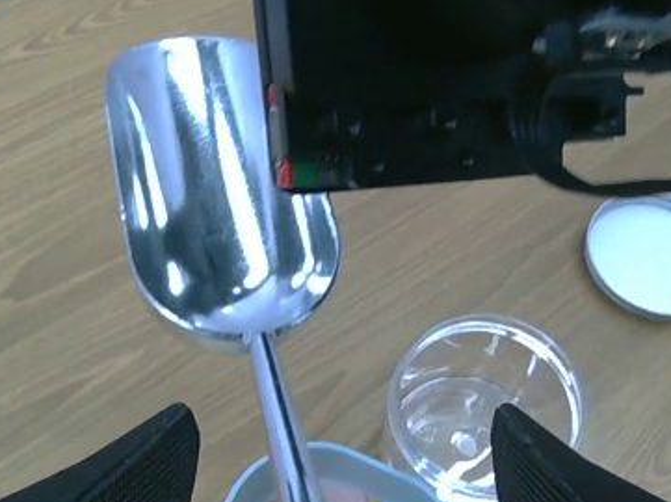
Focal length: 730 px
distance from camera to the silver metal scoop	0.20 m
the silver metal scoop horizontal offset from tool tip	0.03 m left
